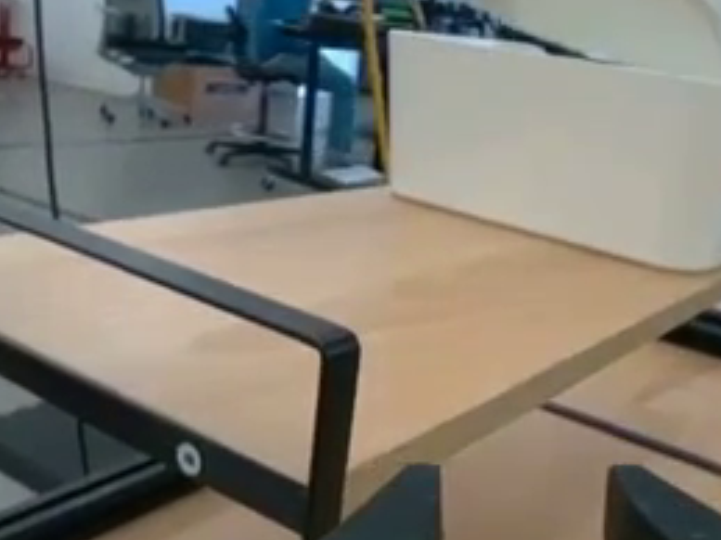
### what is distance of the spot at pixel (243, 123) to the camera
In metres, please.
About 5.259 metres.

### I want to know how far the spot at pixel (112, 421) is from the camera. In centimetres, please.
About 22.2 centimetres.

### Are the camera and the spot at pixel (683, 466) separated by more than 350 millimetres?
Yes.

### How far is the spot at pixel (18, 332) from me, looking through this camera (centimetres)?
About 25.0 centimetres.

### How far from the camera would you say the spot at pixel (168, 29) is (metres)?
About 5.276 metres.

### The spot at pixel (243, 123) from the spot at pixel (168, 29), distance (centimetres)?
About 66.1 centimetres.

